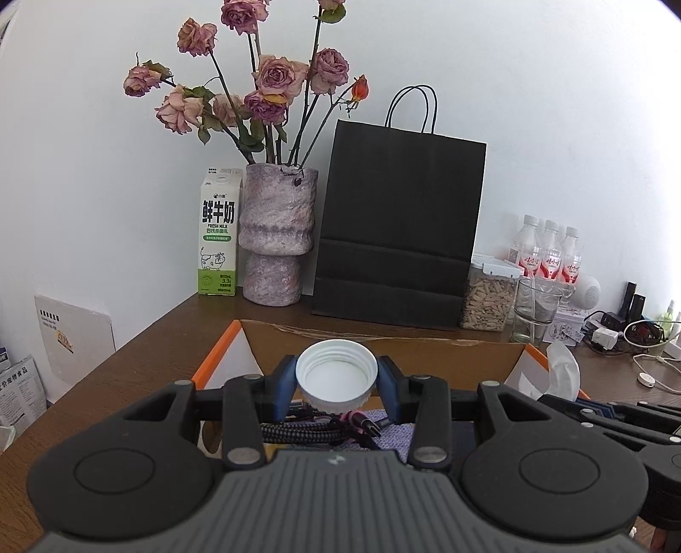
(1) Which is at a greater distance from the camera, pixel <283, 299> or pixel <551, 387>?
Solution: Pixel <283, 299>, it's more distant.
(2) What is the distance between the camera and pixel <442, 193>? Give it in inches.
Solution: Approximately 18.9 in.
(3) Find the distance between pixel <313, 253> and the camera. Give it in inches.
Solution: I'd estimate 22.5 in.
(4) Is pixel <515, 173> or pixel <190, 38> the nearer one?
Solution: Pixel <190, 38> is nearer.
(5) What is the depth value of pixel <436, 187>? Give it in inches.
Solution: Roughly 18.9 in.
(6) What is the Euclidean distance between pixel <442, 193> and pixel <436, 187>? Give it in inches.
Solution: They're about 0.5 in apart.
